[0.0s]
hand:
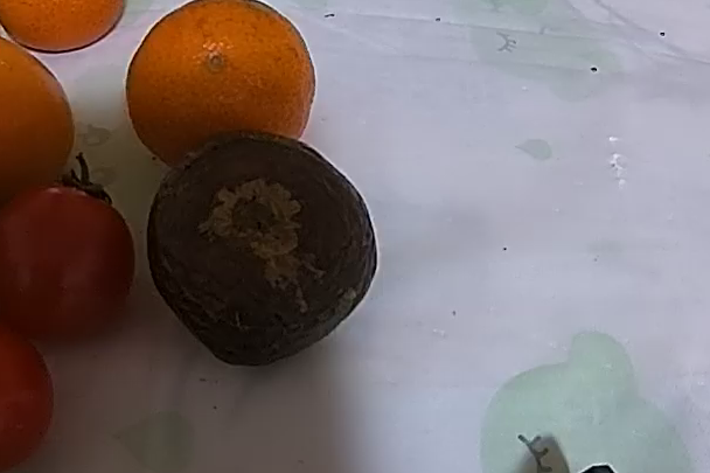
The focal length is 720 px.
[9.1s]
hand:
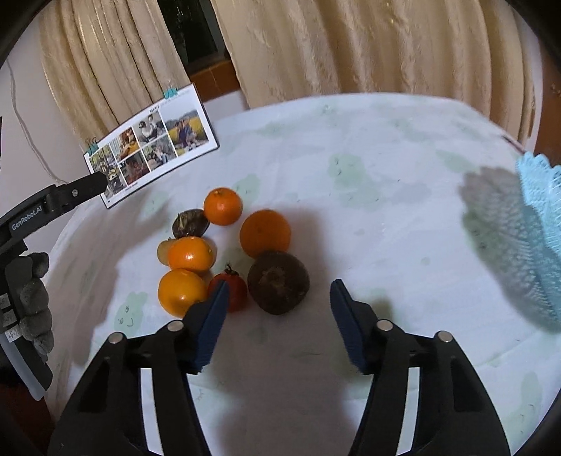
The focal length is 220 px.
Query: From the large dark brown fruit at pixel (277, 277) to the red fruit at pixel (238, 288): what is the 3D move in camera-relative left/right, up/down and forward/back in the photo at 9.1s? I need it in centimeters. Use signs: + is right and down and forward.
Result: -2.6, 1.0, 0.8
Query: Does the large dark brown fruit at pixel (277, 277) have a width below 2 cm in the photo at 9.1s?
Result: no
